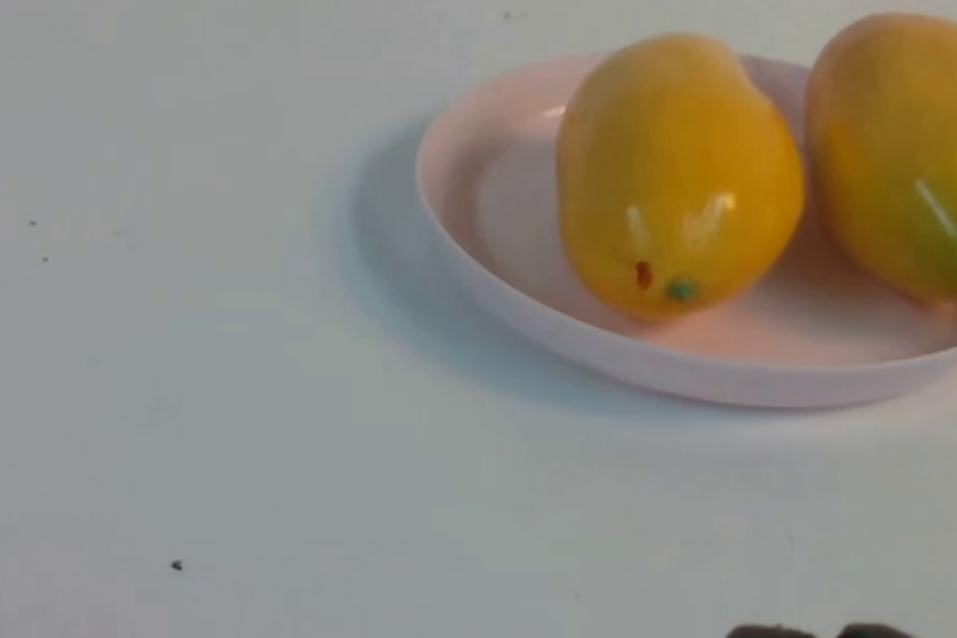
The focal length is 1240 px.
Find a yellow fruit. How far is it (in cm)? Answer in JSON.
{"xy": [676, 160], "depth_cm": 31.5}
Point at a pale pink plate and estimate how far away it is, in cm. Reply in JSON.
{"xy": [819, 335], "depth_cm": 34.9}
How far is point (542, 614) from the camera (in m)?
0.27
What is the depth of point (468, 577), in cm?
28.1
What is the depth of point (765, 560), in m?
0.29
